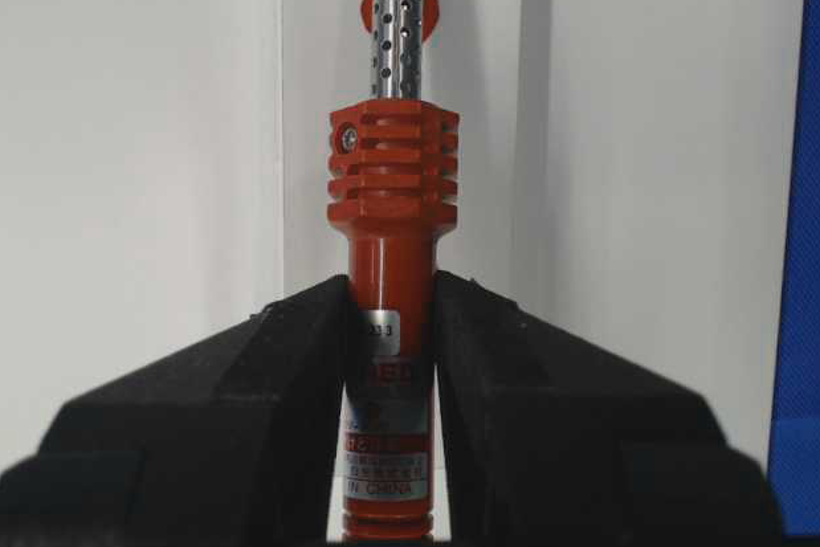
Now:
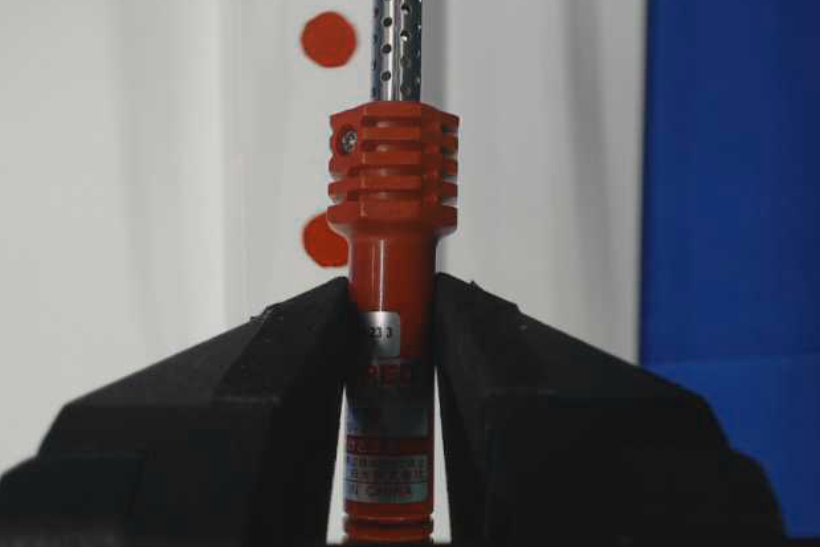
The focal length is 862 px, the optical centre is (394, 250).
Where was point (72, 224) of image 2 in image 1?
[59, 236]
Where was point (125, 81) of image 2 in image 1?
[126, 52]
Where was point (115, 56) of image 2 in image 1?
[114, 19]
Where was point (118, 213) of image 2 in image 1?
[118, 223]
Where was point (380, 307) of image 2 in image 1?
moved
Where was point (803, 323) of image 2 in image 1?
out of view
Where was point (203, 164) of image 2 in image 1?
[226, 162]
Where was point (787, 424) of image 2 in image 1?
out of view
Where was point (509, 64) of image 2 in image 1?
[623, 36]
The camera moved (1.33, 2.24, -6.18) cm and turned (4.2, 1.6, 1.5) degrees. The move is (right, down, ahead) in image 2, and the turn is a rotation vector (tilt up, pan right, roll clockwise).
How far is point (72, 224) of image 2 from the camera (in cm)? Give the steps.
In image 1: (59, 236)
Lens distortion: small
Without the rotation = (59, 236) rotated by (-4.2, -1.6, -1.5) degrees = (31, 309)
Disparity in y = 309 - 224 = 85 px
Pixels from centre = 309 - 250 = 59 px
Depth = (focal length · move down - pixels from centre · move ahead) / disparity = (862 · 2.24 - 59 · (-6.18)) / 85 = (1930.88 - (-364.62)) / 85 = 2295.5 / 85 = 27.0 cm
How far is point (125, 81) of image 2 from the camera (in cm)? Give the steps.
In image 1: (126, 52)
Lens distortion: small
Without the rotation = (126, 52) rotated by (-4.2, -1.6, -1.5) degrees = (99, 123)
Disparity in y = 123 - 81 = 42 px
Pixels from centre = 123 - 250 = -127 px
Depth = (focal length · move down - pixels from centre · move ahead) / disparity = (862 · 2.24 - (-127) · (-6.18)) / 42 = (1930.88 - 784.86) / 42 = 1146.02 / 42 = 27.3 cm
